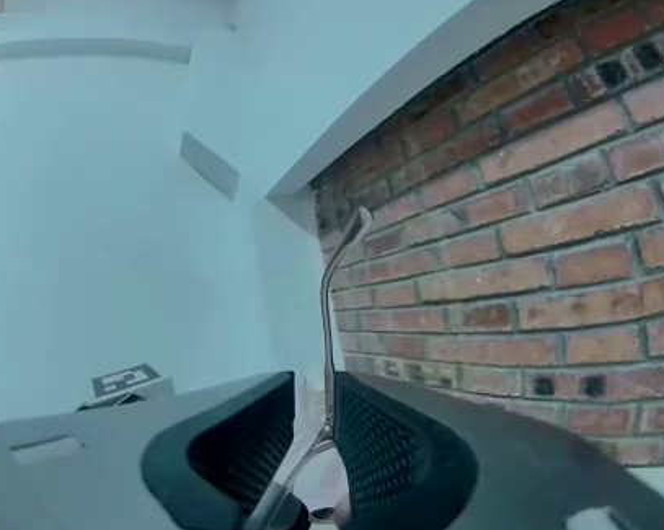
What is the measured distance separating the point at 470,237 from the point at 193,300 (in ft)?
2.19

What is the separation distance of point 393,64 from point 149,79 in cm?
86.6

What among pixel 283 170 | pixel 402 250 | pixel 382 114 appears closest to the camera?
pixel 382 114

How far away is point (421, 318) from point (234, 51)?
43.69 inches

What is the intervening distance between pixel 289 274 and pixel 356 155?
368mm

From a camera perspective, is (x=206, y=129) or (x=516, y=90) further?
(x=206, y=129)

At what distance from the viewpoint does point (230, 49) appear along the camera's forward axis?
712mm

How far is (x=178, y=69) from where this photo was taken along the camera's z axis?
64.5cm

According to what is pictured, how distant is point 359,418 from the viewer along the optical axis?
80 millimetres

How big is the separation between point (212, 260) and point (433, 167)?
595mm

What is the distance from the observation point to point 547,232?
28.8cm

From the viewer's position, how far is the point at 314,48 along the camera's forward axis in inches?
15.86

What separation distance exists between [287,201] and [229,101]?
1.399 feet

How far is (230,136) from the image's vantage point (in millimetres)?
663

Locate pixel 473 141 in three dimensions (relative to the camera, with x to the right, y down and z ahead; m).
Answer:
(0.241, -0.206, 0.356)

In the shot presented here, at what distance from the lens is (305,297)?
70.0 centimetres

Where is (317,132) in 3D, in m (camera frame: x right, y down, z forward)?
(-0.027, -0.259, 0.444)

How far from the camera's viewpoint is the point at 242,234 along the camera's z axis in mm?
689

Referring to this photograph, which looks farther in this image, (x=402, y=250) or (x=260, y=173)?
(x=260, y=173)

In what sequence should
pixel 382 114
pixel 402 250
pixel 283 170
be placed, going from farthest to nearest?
pixel 283 170, pixel 402 250, pixel 382 114

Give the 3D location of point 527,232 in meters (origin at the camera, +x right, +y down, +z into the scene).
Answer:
(0.291, -0.046, 0.311)

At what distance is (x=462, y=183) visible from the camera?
38.5 centimetres

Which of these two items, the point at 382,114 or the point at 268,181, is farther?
the point at 268,181
